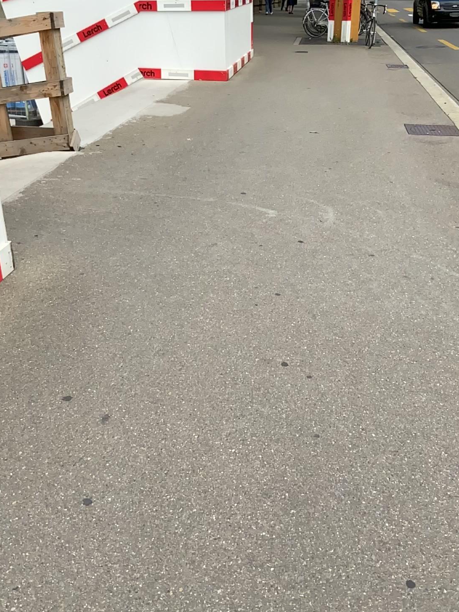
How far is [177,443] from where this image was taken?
219 centimetres

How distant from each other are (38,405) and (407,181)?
3.46m

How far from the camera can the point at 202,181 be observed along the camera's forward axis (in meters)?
4.89

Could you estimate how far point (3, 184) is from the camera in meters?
4.82

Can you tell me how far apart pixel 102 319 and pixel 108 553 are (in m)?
1.33

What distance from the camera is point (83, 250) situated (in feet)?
12.1

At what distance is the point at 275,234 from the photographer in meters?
3.92

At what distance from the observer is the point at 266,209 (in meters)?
4.33

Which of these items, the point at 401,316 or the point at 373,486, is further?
the point at 401,316

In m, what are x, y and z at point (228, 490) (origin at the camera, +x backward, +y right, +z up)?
(-1.99, 0.00, -0.54)

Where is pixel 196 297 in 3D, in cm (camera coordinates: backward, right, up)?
(-315, -15, 4)

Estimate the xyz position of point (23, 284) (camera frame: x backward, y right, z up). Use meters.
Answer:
(-3.26, -0.99, 0.10)

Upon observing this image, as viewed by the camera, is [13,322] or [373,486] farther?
[13,322]

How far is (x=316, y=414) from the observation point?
2.33 meters

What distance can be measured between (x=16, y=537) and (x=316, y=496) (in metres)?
0.83

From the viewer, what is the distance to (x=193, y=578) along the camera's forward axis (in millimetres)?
1706

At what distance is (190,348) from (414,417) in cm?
92

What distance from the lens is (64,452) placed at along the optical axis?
2.14 meters

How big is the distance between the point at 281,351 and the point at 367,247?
1.28 meters

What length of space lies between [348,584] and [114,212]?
3.07m
